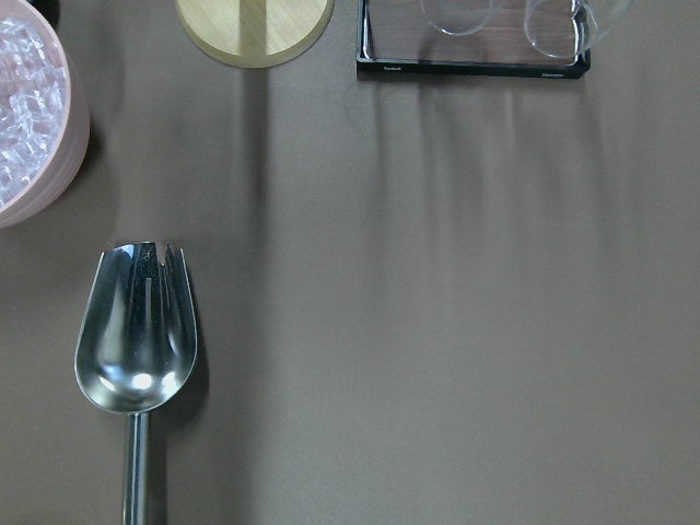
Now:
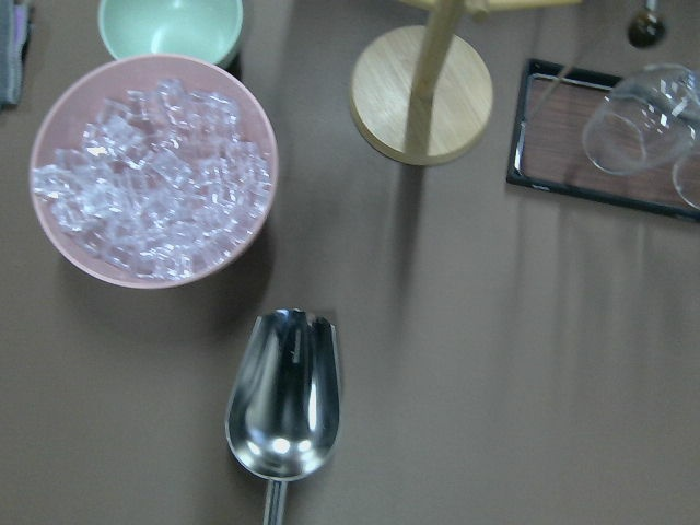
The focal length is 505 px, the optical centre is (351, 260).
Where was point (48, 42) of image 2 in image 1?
out of view
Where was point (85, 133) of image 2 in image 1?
out of view
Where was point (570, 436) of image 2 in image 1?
[456, 326]
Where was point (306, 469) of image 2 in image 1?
[166, 398]
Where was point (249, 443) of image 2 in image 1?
[104, 383]
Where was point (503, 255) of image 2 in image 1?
[363, 148]
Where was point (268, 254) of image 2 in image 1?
[111, 187]
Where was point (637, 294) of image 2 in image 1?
[511, 166]
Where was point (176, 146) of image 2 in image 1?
out of view
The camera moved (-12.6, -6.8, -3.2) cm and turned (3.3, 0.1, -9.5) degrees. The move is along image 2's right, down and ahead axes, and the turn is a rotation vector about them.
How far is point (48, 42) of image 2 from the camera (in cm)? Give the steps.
Match in image 1: out of view, so can't triangulate
Depth ≈ 53.1 cm
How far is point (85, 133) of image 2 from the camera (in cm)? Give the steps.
Match in image 1: out of view, so can't triangulate
Depth ≈ 43.6 cm
